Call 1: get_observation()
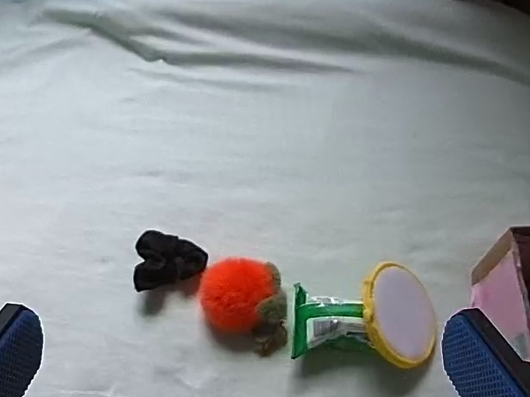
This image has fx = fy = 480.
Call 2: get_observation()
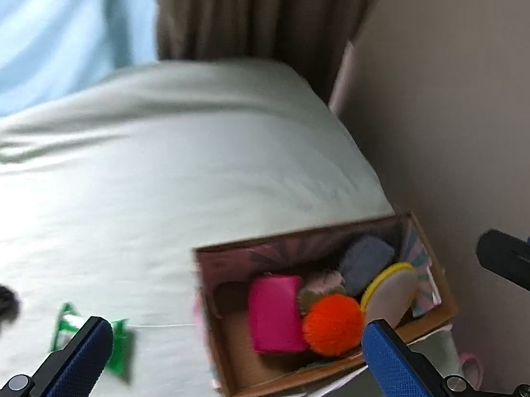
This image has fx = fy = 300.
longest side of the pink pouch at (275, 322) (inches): 3.6
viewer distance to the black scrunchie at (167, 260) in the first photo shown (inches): 17.9
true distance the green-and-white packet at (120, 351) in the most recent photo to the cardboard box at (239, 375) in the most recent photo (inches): 6.0
